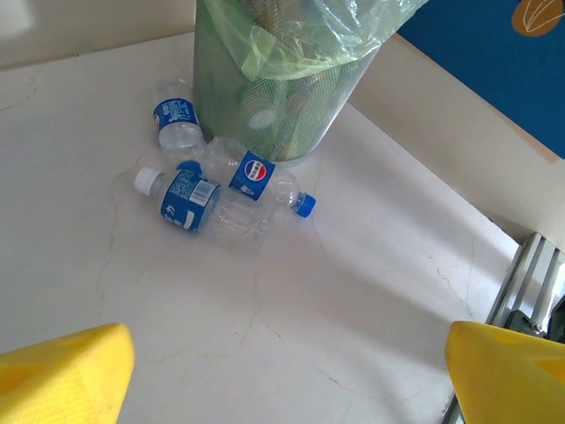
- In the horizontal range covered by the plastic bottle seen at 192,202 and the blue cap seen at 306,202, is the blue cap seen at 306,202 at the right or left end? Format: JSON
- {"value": "right"}
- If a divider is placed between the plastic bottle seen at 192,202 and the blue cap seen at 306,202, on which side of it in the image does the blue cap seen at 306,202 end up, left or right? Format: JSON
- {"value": "right"}
